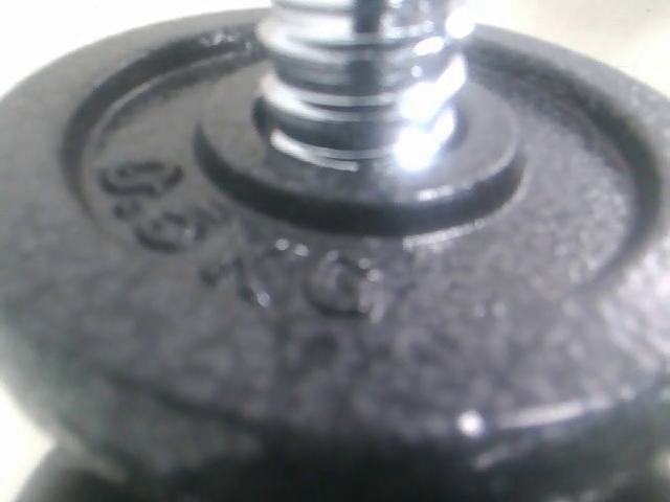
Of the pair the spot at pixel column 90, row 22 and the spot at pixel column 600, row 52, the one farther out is the spot at pixel column 90, row 22.
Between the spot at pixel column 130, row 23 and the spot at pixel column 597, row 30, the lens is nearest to the spot at pixel column 597, row 30.
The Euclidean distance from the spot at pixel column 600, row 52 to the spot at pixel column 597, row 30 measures 0.9 centimetres.
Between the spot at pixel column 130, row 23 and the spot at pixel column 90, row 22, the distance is 2.3 centimetres.
